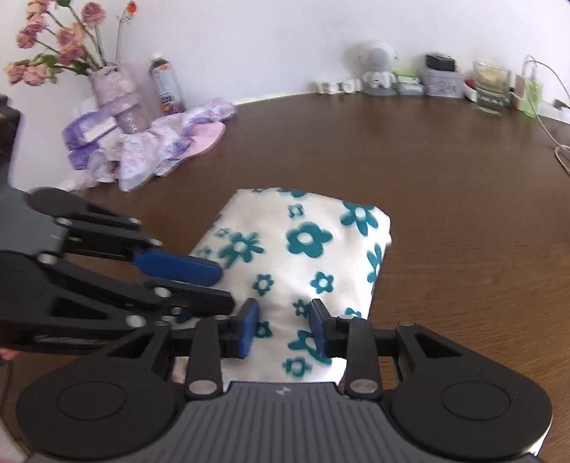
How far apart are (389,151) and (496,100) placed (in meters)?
0.343

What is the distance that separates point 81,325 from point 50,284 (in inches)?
1.02

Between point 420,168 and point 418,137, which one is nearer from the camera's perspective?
point 420,168

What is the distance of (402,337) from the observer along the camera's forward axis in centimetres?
7.6

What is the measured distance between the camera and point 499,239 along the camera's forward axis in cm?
20.2

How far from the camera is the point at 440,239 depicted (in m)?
0.220

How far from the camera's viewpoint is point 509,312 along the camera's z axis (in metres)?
0.152

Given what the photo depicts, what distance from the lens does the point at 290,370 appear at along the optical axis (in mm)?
120

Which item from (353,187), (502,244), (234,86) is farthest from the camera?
(234,86)

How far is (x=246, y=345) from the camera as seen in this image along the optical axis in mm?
98

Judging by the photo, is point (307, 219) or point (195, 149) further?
point (195, 149)

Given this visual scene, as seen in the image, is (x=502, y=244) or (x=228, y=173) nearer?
(x=502, y=244)

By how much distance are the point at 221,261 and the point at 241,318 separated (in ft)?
0.267

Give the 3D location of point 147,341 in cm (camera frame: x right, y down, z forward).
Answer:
(-4.6, 3.6, 7.8)

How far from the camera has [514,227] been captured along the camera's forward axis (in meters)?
0.208

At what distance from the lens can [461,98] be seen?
49.9cm

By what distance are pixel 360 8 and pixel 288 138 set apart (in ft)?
1.351

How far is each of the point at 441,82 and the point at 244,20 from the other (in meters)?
0.488

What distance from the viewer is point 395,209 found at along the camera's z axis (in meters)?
0.260

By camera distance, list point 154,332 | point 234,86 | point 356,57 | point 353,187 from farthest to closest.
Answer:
point 234,86 > point 356,57 > point 353,187 > point 154,332

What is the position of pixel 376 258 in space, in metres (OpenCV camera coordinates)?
(0.064, 0.019, 0.185)

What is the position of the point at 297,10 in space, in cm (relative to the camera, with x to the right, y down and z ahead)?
(2.9, -52.2, 49.5)

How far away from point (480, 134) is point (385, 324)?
39.3 cm
